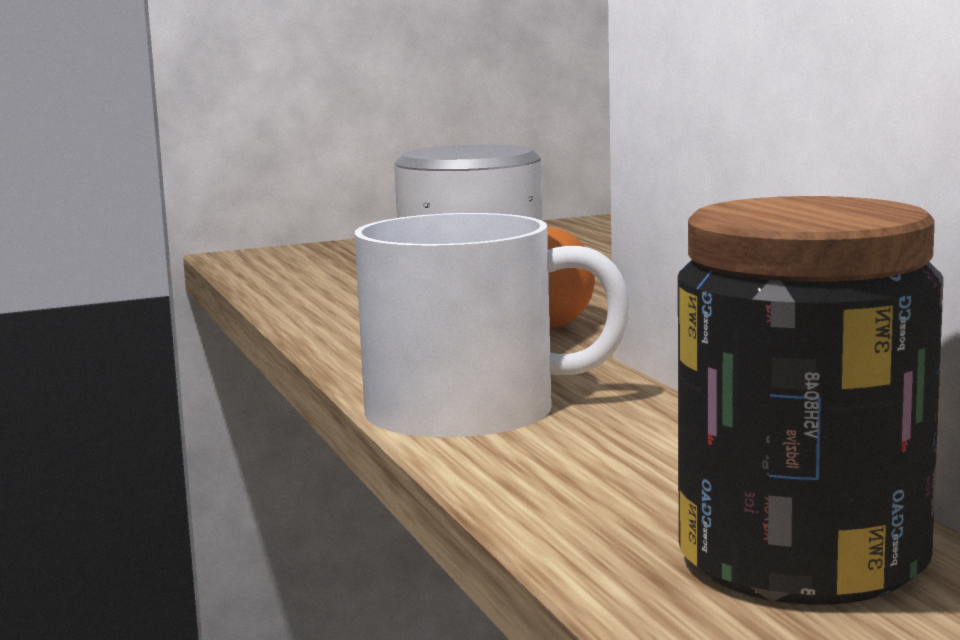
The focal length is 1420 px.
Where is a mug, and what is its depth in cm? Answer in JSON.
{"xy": [468, 321], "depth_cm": 61.1}
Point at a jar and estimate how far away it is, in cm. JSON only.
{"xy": [808, 396], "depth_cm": 42.3}
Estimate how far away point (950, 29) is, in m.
0.47
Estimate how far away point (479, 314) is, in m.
0.61
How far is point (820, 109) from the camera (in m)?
0.55
